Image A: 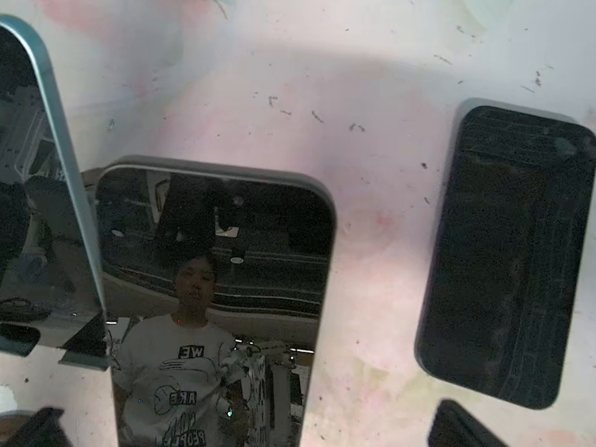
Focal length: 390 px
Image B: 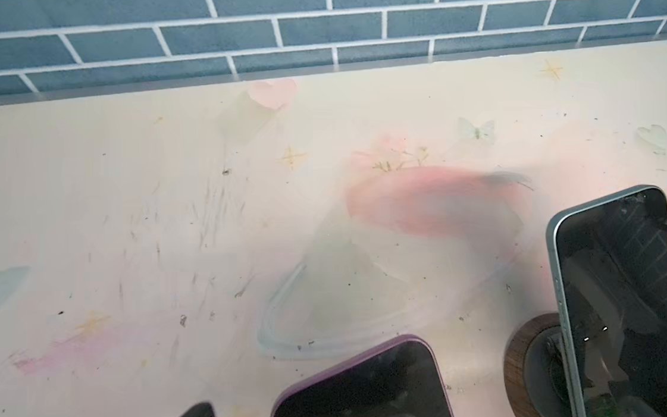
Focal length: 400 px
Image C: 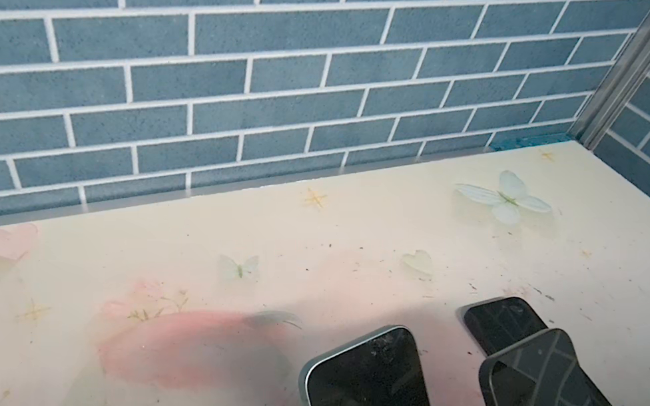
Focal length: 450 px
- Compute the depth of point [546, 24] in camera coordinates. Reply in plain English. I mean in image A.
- 10.3 inches, roughly.
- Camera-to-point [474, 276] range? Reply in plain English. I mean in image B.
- Somewhere near 12.8 inches.
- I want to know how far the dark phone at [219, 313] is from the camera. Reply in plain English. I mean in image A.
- The dark phone at [219, 313] sits about 4.9 inches away.
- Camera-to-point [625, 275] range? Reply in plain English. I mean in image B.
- 7.5 inches or so.
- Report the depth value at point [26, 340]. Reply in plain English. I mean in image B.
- Around 13.8 inches.
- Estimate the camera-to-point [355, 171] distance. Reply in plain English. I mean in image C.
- 25.2 inches or so.
